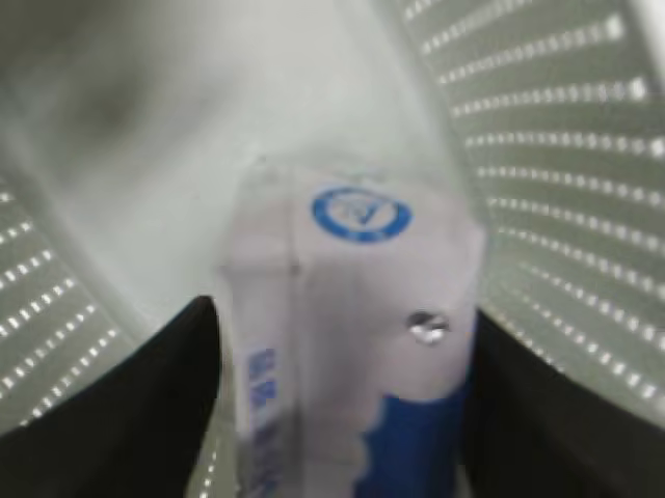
Is point (x=180, y=200) further back in the scene than point (x=123, y=457)? -> Yes.
point (x=184, y=116) further than 10 centimeters from cam -> Yes.
In this photo, does point (x=379, y=93) lie less than 33 centimeters from the point the shot was taken from? -> Yes.
Distance from camera to point (x=26, y=104): does it exceed 40 centimeters? -> No.
In this picture, how far from the camera is point (x=7, y=40)? (in centimetres) -> 18.8 centimeters.
How far is point (x=360, y=157) from where the picture was taken? (in centimetres) -> 19.1 centimeters.
